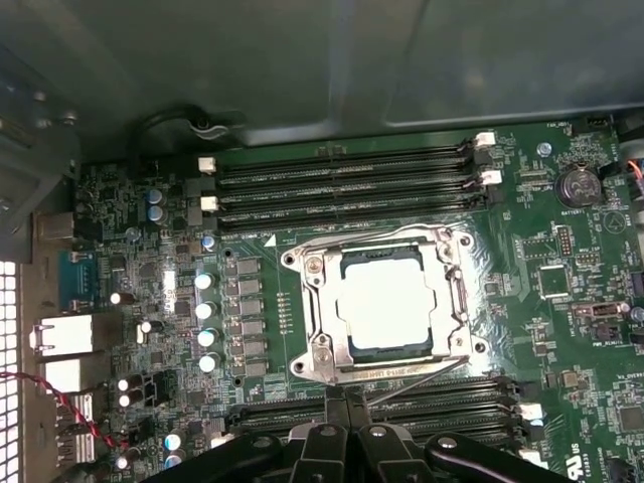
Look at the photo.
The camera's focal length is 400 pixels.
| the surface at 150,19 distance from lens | 121 mm |
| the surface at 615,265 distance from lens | 213 mm |
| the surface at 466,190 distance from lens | 213 mm |
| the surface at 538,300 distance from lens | 210 mm |
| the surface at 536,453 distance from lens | 182 mm |
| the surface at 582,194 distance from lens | 211 mm |
